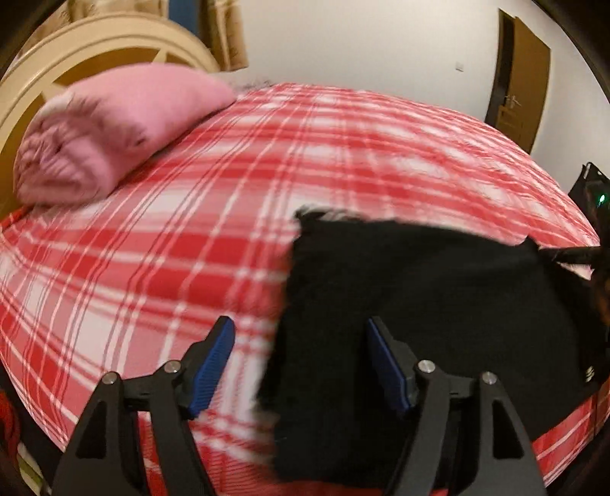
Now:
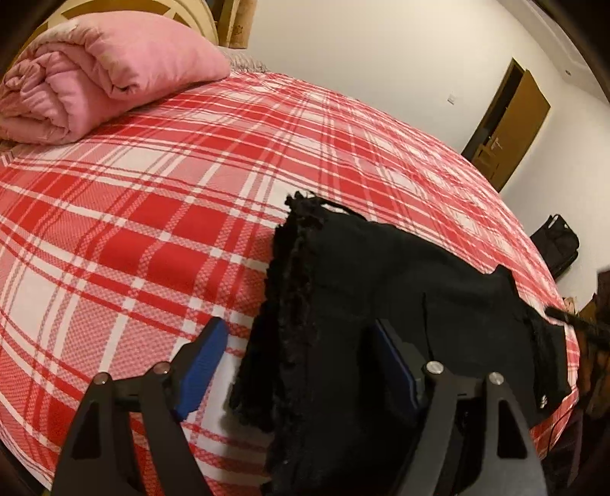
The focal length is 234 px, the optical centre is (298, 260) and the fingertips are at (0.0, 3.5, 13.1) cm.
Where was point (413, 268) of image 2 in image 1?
[423, 258]
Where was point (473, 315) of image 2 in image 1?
[496, 295]
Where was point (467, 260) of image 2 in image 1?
[494, 235]
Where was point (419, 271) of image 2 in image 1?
[430, 259]
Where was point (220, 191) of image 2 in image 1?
[241, 218]
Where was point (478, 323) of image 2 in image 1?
[503, 302]
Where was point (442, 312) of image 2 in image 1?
[459, 297]
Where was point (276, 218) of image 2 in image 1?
[293, 232]
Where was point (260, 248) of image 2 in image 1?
[280, 262]
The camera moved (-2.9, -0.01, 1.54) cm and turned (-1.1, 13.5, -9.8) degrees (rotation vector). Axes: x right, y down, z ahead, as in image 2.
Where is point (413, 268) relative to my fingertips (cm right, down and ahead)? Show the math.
Same point in image 1: (423, 258)
Lens distortion: large, but it has little effect on this depth
Corrected for the turn = (423, 258) rotated by (1.1, -13.5, 9.8) degrees = (358, 269)
Parallax in x = 358 - 413 = -55 px
Pixels from centre = 358 - 298 = 60 px
Depth = (focal length * move right - pixels from centre * move ahead) / parallax = (234 * (-2.9) - 60 * 1.54) / (-55) = (-678.6 - 92.4) / (-55) = -771 / (-55) = 14.0 cm
Right of the camera: about 7.6 cm
Down from the camera: about 0.6 cm
From the fingertips = (right, down, depth) - fingertips = (7.6, 0.6, 14.0) - (0.0, 3.5, 13.1) = (7.6, -2.9, 0.9) cm
Is that point where the fingertips would close? no
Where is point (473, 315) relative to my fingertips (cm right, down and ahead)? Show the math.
Same point in image 1: (496, 295)
Lens distortion: too large to triangulate
Estimated depth: about 15.0 cm
Right of the camera: about 14.6 cm
Down from the camera: about 4.6 cm
From the fingertips = (right, down, depth) - fingertips = (14.6, 4.6, 15.0) - (0.0, 3.5, 13.1) = (14.6, 1.1, 1.9) cm
Is that point where the fingertips would close? no
